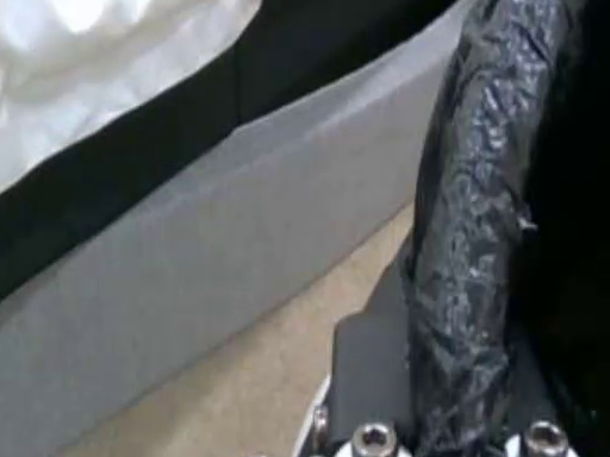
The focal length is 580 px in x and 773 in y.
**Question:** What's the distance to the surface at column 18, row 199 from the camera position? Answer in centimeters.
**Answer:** approximately 41.9 centimetres

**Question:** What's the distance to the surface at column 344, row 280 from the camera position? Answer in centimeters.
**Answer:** approximately 75.7 centimetres

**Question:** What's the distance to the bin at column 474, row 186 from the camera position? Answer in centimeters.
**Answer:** approximately 10.8 centimetres

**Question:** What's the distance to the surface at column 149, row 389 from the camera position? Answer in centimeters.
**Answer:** approximately 62.8 centimetres

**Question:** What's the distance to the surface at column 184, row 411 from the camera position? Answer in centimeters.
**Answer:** approximately 62.1 centimetres

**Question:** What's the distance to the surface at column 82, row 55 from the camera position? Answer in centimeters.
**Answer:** approximately 36.7 centimetres

